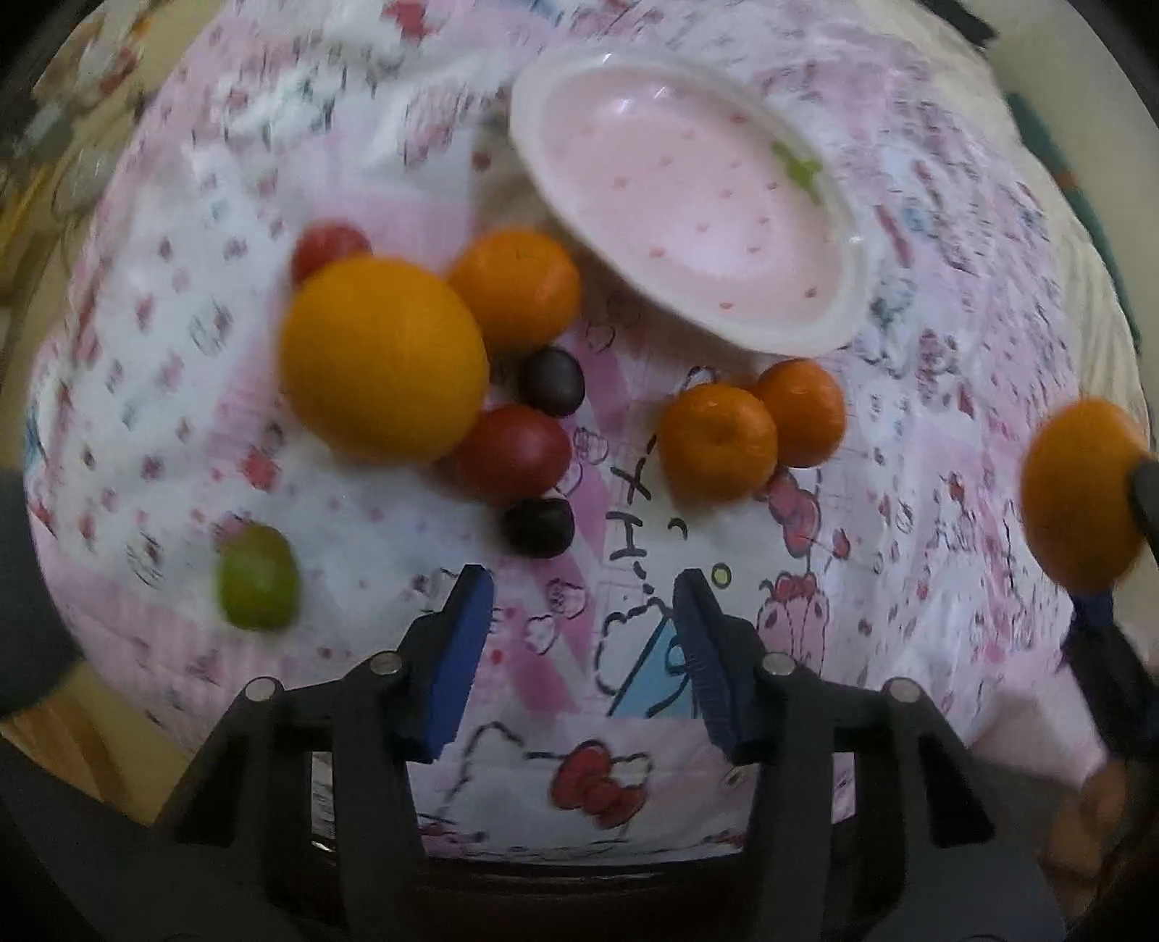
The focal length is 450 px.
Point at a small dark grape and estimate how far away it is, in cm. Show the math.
Location: (537, 527)
Endpoints: (500, 528), (574, 528)
Apparent size = 574 - 500 = 74 px
Actual size ~ 2.4 cm
Distance from the camera = focal length * actual size / apparent size = 450 * 2.4 / 74 = 14.6 cm
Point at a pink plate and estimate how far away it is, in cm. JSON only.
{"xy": [678, 174], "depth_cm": 18.6}
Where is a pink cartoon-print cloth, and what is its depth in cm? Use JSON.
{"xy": [879, 564], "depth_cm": 17.9}
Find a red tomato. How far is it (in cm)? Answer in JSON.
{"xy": [327, 240], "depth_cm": 11.4}
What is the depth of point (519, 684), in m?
0.13
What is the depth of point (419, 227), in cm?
14.1
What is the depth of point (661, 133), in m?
0.19
